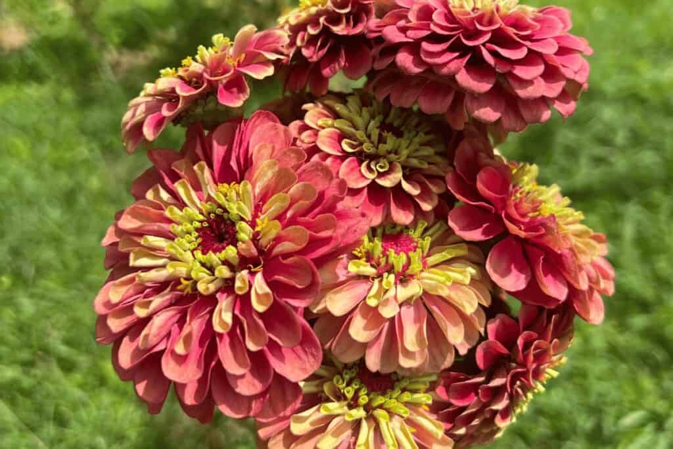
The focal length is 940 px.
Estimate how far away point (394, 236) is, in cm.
28.0
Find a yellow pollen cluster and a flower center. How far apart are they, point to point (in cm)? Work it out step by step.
Yellow pollen cluster: at (367, 398), depth ≈ 27.2 cm
Flower center: at (385, 134), depth ≈ 28.3 cm
Offset across the image ≈ 7.8 cm
Depth offset = 28.3 - 27.2 = 1.1 cm
Total distance = √(offset across the image² + depth offset²) = √(7.8² + 1.1²) = 7.9 cm
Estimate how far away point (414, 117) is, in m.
0.292
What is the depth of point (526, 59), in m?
0.263
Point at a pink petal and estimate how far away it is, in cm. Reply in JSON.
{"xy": [296, 356], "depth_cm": 25.2}
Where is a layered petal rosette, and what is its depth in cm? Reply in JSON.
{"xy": [223, 271], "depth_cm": 25.9}
